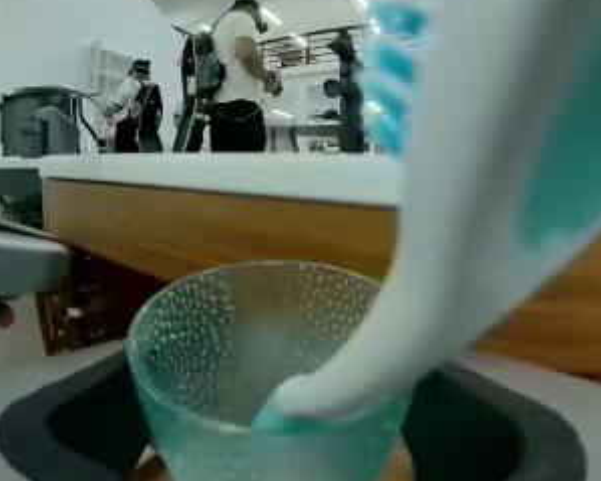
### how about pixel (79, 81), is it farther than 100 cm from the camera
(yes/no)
yes

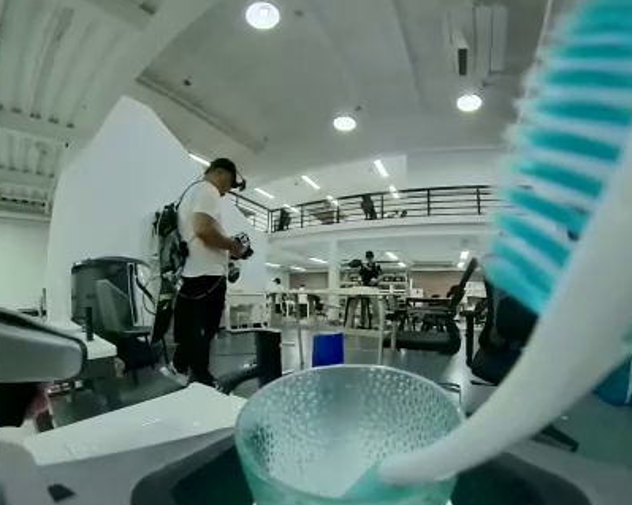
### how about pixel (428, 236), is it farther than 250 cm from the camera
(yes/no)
yes

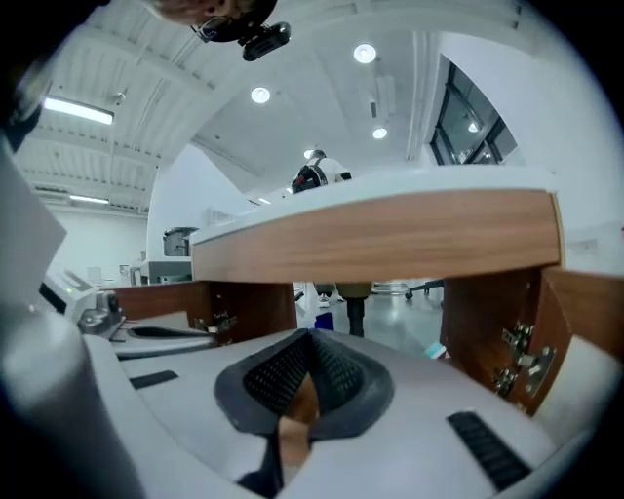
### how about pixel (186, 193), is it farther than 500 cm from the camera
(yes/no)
no

